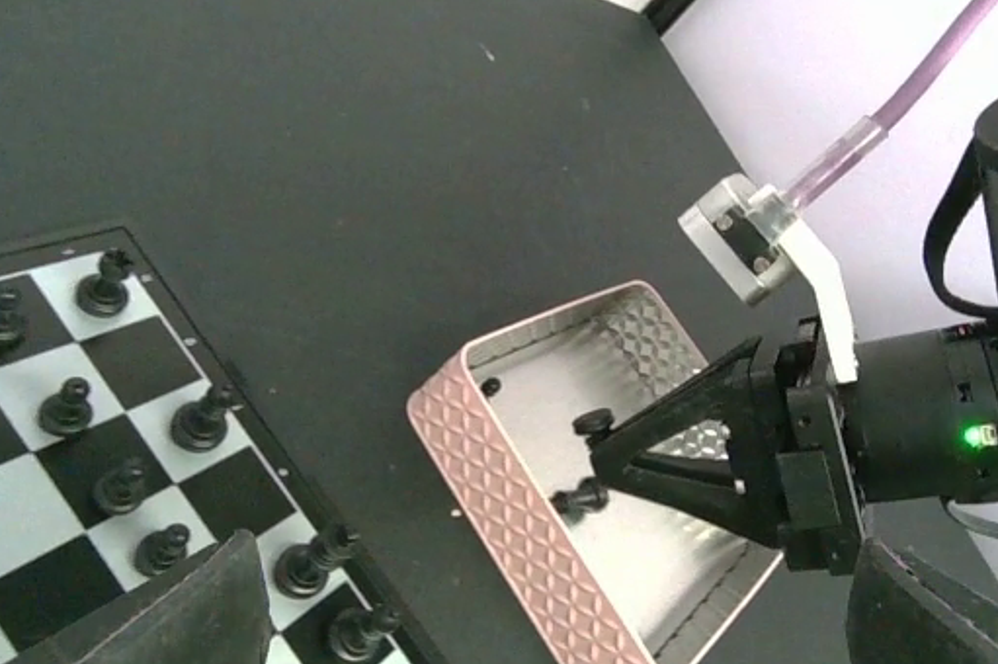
### Which side would I find the small black-and-pale checked board near (26, 557) on relative to my fingers, left or right?
Left.

### Along the approach direction, how far is the small black-and-pale checked board near (26, 557) past the fingertips? Give it in centimeters.
10.1 centimeters.

